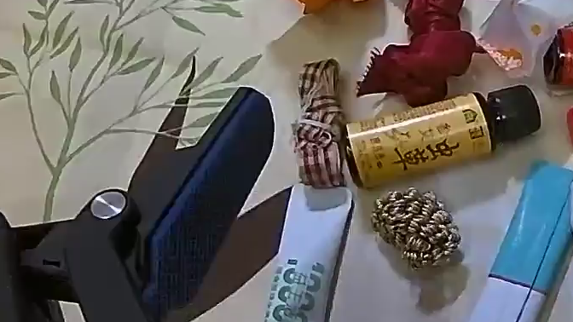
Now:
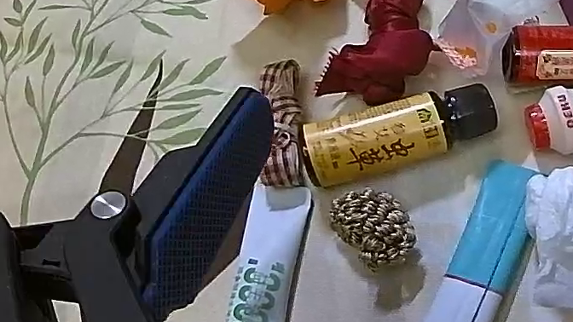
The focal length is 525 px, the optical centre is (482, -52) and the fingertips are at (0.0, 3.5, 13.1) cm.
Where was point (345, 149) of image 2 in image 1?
[390, 149]
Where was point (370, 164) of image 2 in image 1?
[414, 165]
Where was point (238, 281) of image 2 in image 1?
[277, 281]
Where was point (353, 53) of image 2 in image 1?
[398, 53]
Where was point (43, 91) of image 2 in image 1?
[69, 86]
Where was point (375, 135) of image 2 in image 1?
[420, 136]
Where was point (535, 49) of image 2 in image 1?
out of view
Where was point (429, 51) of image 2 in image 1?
[471, 52]
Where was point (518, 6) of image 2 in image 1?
[564, 8]
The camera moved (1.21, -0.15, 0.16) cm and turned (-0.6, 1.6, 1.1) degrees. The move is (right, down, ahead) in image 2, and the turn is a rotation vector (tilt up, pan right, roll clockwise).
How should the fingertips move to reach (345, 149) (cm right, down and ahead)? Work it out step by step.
Match in image 1: (390, 149)
Lens distortion: too large to triangulate
Depth ≈ 16.4 cm
Right of the camera ≈ -4.6 cm
Down from the camera ≈ 6.8 cm
Offset = (right, down, depth) - fingertips = (-4.6, 6.8, 16.4) - (0.0, 3.5, 13.1) = (-4.6, 3.3, 3.3) cm
Between the fingers? no
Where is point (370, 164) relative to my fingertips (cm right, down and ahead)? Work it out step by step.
Match in image 1: (414, 165)
Lens distortion: too large to triangulate
Depth ≈ 16.6 cm
Right of the camera ≈ -3.8 cm
Down from the camera ≈ 7.4 cm
Offset = (right, down, depth) - fingertips = (-3.8, 7.4, 16.6) - (0.0, 3.5, 13.1) = (-3.8, 3.9, 3.5) cm
Between the fingers? no
